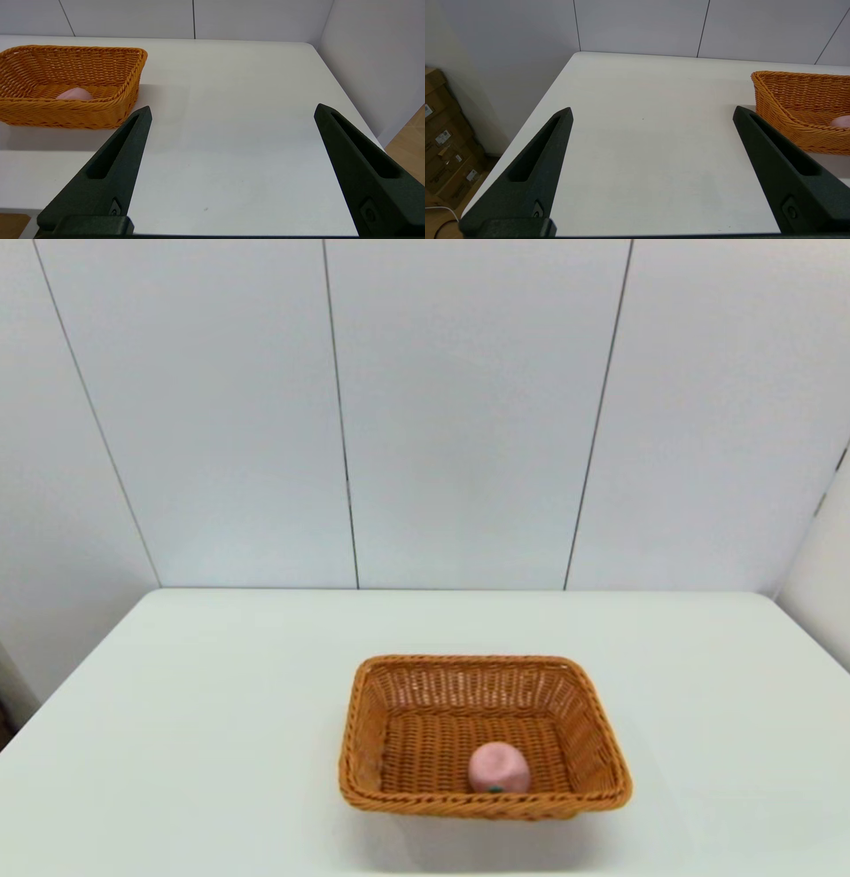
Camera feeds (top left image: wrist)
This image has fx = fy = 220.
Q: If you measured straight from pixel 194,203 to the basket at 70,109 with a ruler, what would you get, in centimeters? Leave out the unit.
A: 24.3
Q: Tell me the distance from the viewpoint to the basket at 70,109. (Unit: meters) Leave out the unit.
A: 0.335
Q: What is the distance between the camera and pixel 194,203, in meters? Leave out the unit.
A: 0.298
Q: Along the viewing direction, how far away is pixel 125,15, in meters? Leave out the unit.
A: 0.651
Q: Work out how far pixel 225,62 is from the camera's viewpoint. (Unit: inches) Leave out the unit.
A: 24.0
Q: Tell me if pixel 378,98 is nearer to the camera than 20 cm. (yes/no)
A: No.
